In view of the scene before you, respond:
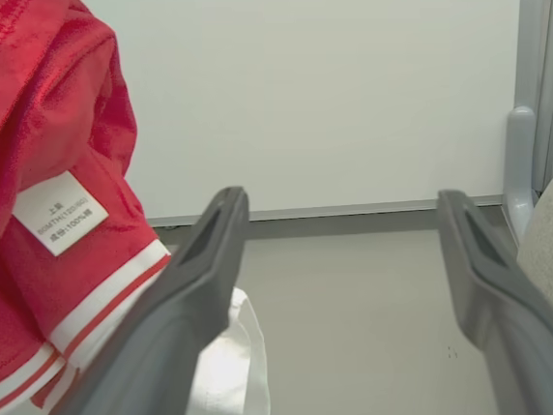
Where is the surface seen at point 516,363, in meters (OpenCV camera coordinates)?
(0.034, 0.022, 0.067)

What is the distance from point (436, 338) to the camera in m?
0.646

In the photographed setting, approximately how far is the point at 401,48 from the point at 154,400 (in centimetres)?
64.7

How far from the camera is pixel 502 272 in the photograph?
79 millimetres

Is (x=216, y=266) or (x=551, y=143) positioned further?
(x=551, y=143)

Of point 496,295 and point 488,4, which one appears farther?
point 488,4

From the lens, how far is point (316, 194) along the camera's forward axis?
0.805m

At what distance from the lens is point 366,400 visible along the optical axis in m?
0.602

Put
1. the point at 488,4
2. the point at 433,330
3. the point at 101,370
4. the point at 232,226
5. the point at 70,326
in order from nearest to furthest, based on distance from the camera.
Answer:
the point at 101,370 → the point at 232,226 → the point at 70,326 → the point at 488,4 → the point at 433,330

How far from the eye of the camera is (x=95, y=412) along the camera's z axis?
2.60 inches

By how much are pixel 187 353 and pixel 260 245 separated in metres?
0.808

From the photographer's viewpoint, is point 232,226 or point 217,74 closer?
point 232,226

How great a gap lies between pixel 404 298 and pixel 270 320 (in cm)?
20.6

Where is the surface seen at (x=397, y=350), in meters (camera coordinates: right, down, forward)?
(0.166, 0.194, 0.647)

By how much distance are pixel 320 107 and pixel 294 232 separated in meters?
0.275

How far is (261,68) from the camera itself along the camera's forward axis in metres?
0.691

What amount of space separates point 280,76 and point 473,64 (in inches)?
10.98

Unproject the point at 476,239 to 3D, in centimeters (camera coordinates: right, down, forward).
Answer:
(3.9, 0.6, 8.9)

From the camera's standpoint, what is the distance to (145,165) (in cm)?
82.8

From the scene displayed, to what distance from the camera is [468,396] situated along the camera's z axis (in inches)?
22.59

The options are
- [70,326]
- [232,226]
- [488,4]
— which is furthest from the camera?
[488,4]

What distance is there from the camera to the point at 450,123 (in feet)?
2.257

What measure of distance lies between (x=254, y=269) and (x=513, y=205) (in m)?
0.441
